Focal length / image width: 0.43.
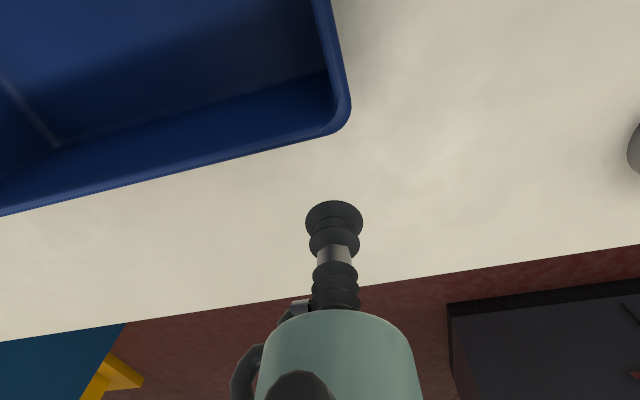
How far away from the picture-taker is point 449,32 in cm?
15.2

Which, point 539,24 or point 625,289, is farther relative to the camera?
point 625,289

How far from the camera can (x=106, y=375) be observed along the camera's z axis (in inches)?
77.48

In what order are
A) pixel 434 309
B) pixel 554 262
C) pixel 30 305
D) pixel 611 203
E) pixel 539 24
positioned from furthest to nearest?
pixel 434 309, pixel 554 262, pixel 30 305, pixel 611 203, pixel 539 24

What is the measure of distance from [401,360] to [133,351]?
240.0 centimetres

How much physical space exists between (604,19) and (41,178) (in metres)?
0.292

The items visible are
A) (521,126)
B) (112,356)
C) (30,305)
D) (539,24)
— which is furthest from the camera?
(112,356)

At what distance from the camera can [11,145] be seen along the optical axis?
0.548ft

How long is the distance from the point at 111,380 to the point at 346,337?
272.6 cm

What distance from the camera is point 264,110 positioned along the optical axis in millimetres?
129

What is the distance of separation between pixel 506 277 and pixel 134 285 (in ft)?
5.077

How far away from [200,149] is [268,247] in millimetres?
152

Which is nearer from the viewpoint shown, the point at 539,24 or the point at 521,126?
the point at 539,24

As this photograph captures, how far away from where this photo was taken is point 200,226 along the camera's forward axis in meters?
0.237

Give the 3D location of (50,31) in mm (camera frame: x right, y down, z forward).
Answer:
(-143, -89, 153)

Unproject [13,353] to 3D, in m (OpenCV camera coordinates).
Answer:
(-1.033, 0.517, 0.973)

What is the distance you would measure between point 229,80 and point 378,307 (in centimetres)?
155.4

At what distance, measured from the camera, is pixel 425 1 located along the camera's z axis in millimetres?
145

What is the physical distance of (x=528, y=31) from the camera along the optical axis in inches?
5.95

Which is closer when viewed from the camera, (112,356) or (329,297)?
(329,297)

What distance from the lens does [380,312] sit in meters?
1.560

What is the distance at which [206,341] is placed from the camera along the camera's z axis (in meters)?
1.787

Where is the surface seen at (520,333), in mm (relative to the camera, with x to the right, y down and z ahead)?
(897, 597, 1292)
